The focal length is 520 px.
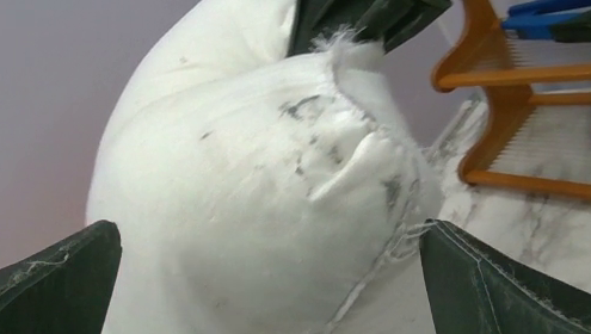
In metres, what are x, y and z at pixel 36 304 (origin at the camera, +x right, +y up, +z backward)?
(-0.050, -0.027, -0.100)

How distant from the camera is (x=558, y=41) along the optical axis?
0.591m

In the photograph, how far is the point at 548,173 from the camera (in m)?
0.664

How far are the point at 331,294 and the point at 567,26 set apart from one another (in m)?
0.535

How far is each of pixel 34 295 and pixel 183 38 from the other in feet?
0.754

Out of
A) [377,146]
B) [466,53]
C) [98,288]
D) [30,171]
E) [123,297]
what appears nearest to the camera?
[98,288]

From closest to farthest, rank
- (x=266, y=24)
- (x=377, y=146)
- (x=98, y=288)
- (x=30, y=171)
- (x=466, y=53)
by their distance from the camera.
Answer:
(x=98, y=288)
(x=377, y=146)
(x=266, y=24)
(x=30, y=171)
(x=466, y=53)

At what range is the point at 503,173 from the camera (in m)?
0.689

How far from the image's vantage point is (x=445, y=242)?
12.8 centimetres

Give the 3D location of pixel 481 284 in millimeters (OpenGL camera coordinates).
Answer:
(38, -24, -104)

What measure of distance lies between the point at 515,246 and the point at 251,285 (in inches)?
20.51

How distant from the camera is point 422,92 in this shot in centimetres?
87.6

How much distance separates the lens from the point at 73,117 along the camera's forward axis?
1.871ft

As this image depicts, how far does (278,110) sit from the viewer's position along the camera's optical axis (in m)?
0.176

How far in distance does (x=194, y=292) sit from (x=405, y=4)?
0.151m

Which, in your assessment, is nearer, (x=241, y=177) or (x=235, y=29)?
(x=241, y=177)

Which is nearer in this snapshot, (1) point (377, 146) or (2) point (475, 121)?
(1) point (377, 146)

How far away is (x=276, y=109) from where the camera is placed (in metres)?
0.177

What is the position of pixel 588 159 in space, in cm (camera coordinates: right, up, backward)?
(36.8, 1.0, -64.2)

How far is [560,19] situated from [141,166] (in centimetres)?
55.2

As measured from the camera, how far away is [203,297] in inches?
7.14

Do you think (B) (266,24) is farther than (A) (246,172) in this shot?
Yes
